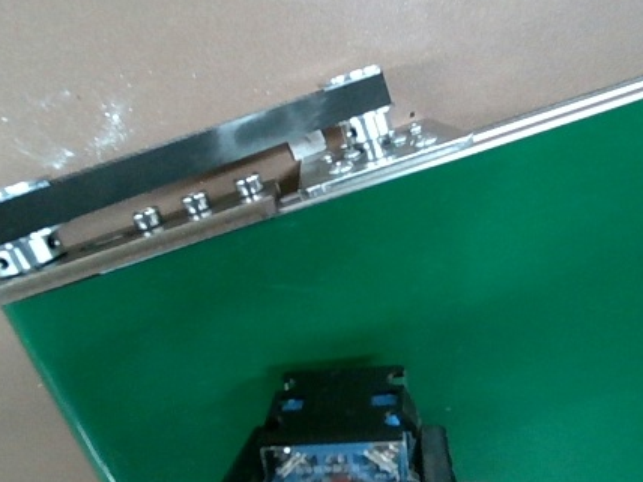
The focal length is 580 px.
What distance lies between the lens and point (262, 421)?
0.174 m

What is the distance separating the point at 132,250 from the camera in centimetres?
15.9

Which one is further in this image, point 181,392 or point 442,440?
point 181,392

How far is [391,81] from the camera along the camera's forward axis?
0.695ft

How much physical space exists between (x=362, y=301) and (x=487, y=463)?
0.226 ft

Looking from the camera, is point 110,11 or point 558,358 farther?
point 110,11

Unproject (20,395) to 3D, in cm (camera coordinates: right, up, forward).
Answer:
(-11.7, -6.1, 24.1)

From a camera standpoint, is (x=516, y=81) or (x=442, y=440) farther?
(x=516, y=81)

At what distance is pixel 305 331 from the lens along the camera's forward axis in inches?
6.55

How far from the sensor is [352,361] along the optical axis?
169 mm

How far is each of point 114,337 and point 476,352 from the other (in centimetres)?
10.3

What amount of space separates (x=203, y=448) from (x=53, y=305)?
2.33 inches

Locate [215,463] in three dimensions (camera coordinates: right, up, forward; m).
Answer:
(-0.031, -0.067, 0.179)

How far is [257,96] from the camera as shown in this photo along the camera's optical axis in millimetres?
212

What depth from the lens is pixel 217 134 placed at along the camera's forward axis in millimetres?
166

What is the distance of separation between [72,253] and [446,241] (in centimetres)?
10.2

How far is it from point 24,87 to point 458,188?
15.2 centimetres

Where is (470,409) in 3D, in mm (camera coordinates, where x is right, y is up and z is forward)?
(46, -52, 174)

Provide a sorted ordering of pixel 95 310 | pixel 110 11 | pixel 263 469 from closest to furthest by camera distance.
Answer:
1. pixel 263 469
2. pixel 95 310
3. pixel 110 11

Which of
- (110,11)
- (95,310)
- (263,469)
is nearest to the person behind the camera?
(263,469)

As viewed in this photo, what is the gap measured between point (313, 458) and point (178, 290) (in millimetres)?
60

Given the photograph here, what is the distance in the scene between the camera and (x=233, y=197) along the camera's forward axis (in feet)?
0.544

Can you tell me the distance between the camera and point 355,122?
17.8 cm
